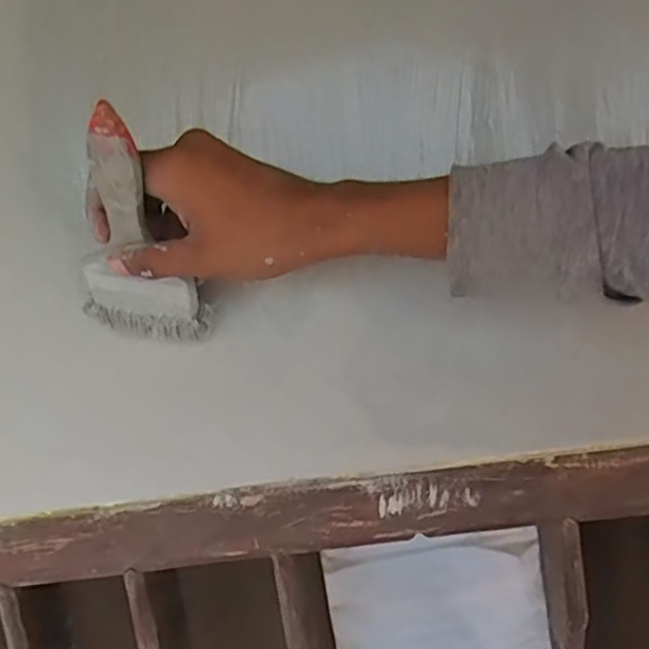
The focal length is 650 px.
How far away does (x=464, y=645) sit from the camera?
62.3 cm

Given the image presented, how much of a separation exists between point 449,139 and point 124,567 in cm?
39.4

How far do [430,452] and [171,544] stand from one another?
206 mm

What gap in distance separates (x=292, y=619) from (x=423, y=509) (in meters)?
0.130

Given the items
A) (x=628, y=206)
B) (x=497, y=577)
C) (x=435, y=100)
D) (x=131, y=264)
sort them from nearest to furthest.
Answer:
(x=628, y=206) → (x=131, y=264) → (x=435, y=100) → (x=497, y=577)

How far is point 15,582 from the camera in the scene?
0.496 m

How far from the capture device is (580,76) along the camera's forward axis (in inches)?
16.97

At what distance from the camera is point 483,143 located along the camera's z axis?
44.1 centimetres

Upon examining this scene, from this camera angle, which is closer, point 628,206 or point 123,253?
point 628,206

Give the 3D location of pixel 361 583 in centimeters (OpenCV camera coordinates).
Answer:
(3.5, 24.9, 61.8)

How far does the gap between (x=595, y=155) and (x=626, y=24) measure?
6.55 inches

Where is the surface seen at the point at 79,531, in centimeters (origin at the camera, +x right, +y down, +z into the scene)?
(-18.5, 15.7, 48.8)

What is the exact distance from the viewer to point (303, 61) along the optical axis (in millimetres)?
448

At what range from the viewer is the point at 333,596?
61.9 cm

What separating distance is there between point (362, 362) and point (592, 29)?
0.896 feet

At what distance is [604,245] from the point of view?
0.317 meters

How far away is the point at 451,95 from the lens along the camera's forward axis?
43.9 cm

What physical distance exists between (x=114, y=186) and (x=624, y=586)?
0.683 meters

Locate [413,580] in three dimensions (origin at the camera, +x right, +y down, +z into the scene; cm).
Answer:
(8.5, 24.5, 61.7)

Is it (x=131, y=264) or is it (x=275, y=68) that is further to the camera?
(x=275, y=68)

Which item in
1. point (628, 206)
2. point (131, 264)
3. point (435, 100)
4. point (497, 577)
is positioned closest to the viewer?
point (628, 206)

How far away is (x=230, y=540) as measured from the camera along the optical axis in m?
0.480

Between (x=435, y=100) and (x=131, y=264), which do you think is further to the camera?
(x=435, y=100)
